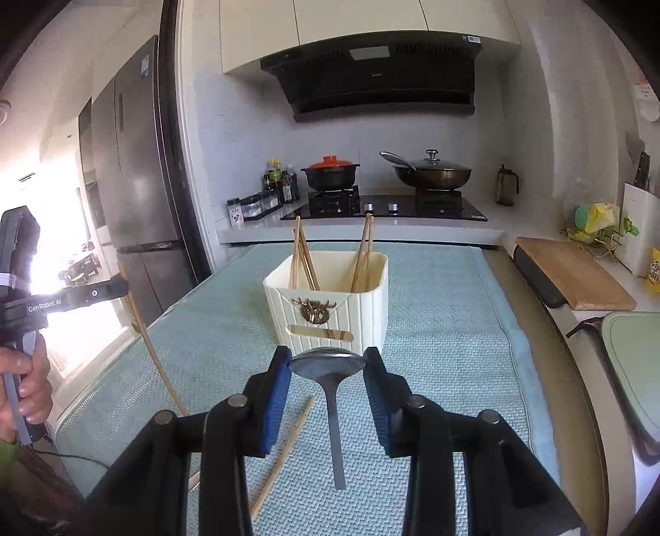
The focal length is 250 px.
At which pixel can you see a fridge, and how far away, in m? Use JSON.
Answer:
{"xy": [136, 164], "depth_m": 0.843}

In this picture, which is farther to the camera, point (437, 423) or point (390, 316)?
point (390, 316)

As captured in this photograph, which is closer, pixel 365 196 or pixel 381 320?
pixel 381 320

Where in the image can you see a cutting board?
(573, 271)

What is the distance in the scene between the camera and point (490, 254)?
2.038ft

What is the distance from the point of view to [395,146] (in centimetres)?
108.6

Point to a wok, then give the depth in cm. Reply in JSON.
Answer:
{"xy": [433, 173], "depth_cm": 76.2}

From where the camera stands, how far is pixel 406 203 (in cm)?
96.7

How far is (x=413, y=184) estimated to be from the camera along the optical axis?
85.1 cm

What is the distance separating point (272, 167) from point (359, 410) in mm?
1268

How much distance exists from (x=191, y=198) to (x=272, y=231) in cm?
35.0

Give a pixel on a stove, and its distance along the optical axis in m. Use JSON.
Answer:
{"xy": [383, 210], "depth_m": 0.868}

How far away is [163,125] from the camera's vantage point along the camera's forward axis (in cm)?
68.1

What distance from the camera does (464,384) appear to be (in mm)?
288

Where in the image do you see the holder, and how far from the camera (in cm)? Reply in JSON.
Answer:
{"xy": [363, 313], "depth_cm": 30.1}

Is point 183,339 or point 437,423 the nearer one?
point 437,423

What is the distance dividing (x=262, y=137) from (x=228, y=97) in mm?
330

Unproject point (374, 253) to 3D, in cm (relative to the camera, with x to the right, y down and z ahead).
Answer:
(7.5, -4.9, 38.8)

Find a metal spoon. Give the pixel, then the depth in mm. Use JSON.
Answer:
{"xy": [330, 364], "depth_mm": 119}

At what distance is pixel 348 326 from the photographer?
1.035 feet

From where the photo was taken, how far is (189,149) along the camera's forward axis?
2.382ft

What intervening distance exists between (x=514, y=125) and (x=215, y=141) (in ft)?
4.284

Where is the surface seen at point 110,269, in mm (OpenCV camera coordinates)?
(-2300, -171, 1978)
